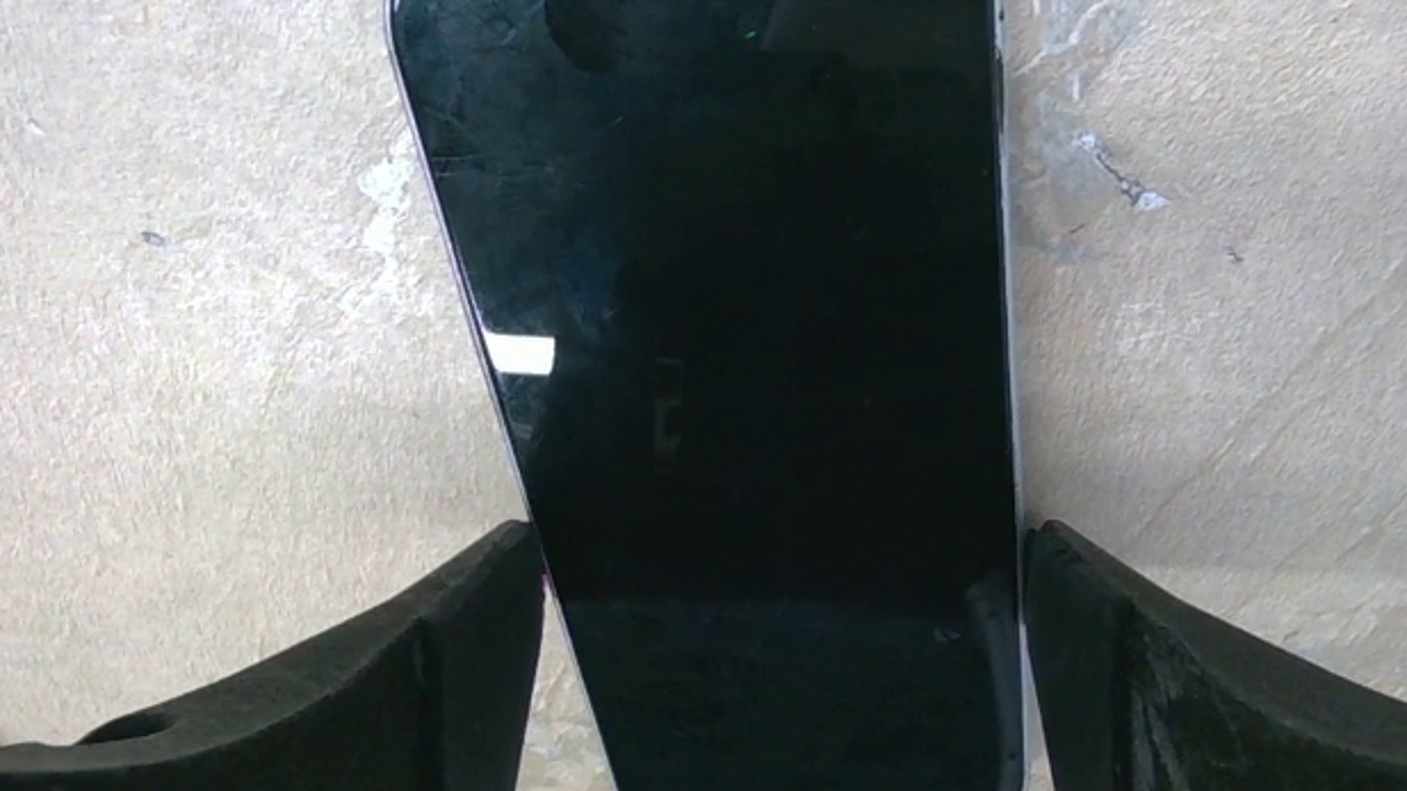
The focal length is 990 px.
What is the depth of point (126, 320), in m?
0.143
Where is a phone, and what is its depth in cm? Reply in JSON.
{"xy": [701, 58], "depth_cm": 11.7}
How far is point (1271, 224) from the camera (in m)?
0.125
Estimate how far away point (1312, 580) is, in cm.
15.2
